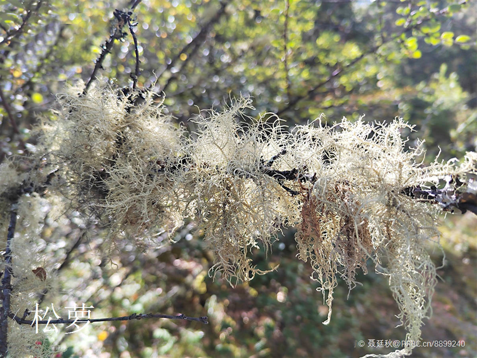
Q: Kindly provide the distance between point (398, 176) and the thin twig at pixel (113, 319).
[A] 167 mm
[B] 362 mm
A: A
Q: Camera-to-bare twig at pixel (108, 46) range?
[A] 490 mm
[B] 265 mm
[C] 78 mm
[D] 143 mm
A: B
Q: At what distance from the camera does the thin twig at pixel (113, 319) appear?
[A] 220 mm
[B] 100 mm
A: A
